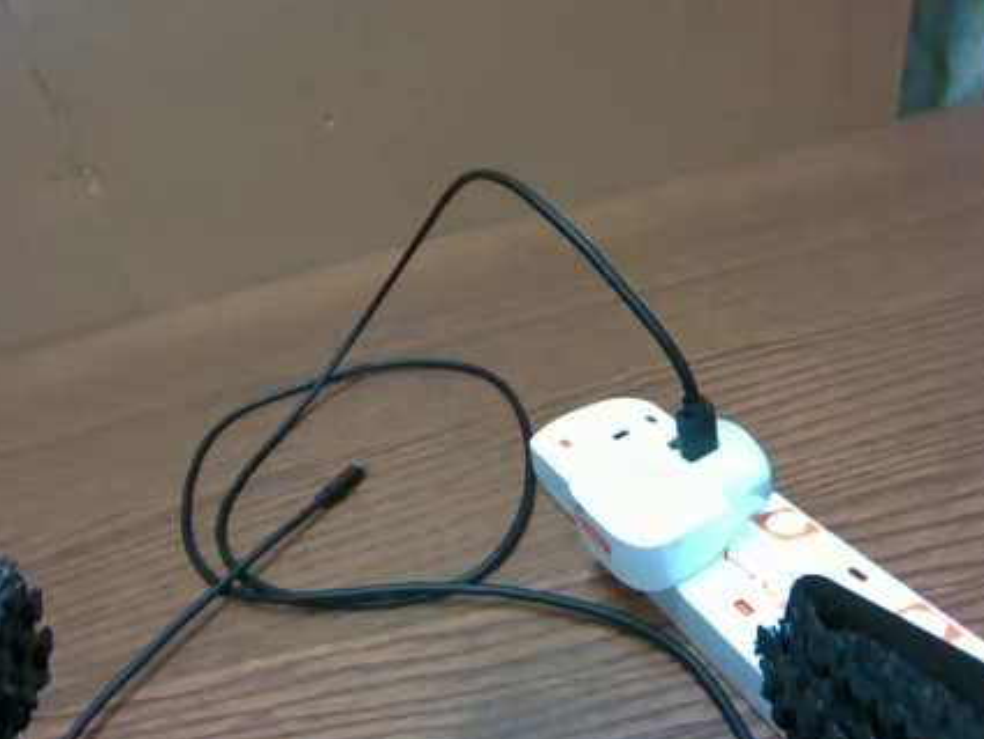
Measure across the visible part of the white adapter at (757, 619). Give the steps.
Actual size: about 6.4 cm
Edges: (717, 668), (830, 533)
Size in the image = sqrt((830 - 717)^2 + (668 - 533)^2) = 176 px
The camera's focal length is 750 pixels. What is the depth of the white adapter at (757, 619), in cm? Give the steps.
Depth = focal length * actual size / size in the image = 750 * 6.4 / 176 = 27.3 cm
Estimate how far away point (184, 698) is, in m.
0.300
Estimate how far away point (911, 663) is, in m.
0.071
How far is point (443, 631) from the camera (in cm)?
30.0
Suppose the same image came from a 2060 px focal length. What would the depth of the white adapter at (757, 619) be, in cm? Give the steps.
Depth = focal length * actual size / size in the image = 2060 * 6.4 / 176 = 74.9 cm
